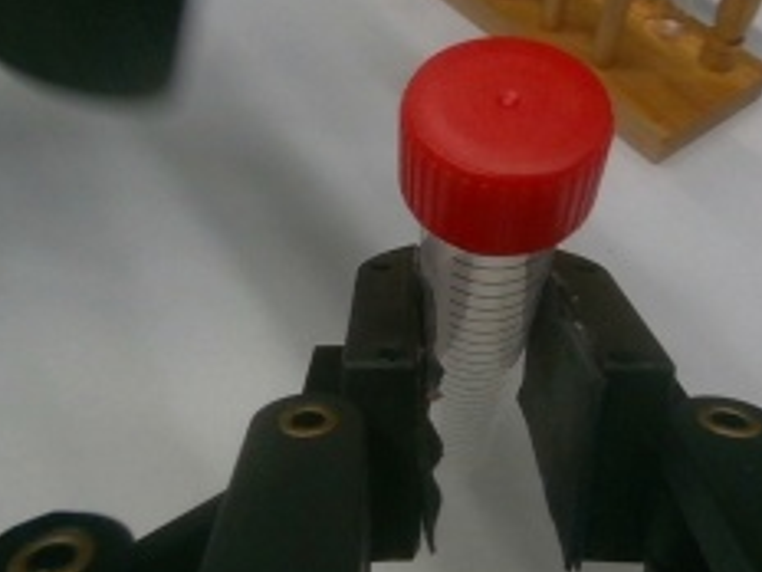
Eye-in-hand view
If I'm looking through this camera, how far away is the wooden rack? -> 26.8 centimeters.
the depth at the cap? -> 6.0 centimeters.
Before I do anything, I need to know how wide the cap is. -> 1.7 centimeters.
